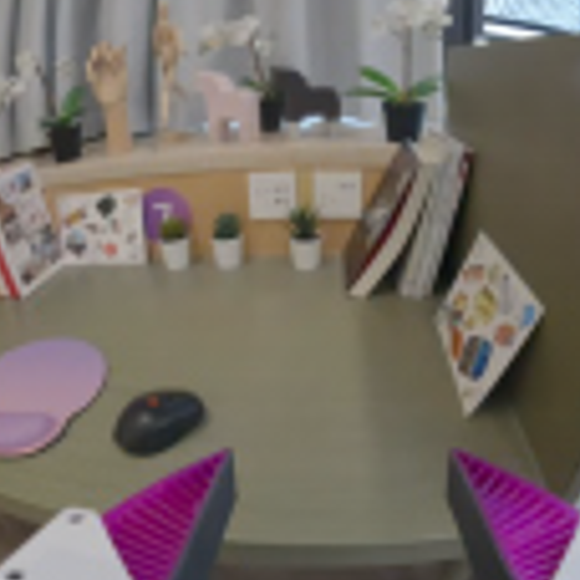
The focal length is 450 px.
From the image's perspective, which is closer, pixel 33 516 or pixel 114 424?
pixel 33 516

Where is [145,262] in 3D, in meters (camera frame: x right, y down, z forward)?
(-0.301, -0.057, 0.888)

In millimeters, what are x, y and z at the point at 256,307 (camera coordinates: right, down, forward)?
(-53, 28, 705)

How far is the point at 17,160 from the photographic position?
1.186 meters

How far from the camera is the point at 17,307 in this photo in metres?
0.744

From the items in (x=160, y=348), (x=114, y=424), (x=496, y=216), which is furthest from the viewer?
(x=160, y=348)

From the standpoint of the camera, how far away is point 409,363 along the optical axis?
55.1 cm

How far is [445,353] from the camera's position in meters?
0.563

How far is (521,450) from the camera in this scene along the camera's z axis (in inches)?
15.75

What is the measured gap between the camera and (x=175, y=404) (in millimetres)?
465

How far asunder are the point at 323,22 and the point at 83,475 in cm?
111.3

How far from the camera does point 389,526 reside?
34.6cm

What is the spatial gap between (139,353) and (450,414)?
420mm

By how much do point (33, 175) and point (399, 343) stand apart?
820 mm

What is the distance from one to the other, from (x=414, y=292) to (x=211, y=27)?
695 mm

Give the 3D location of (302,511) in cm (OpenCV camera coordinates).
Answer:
(0.8, 20.1, 37.0)

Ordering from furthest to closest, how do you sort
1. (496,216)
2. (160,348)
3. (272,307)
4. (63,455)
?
(272,307), (160,348), (496,216), (63,455)

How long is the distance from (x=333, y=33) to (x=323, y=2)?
3.61 inches

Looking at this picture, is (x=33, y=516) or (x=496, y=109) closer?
(x=33, y=516)

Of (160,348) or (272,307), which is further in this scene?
(272,307)

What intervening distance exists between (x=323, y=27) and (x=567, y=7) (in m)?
0.829

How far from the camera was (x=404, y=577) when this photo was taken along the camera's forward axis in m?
0.984

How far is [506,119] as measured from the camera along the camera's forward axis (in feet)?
1.502
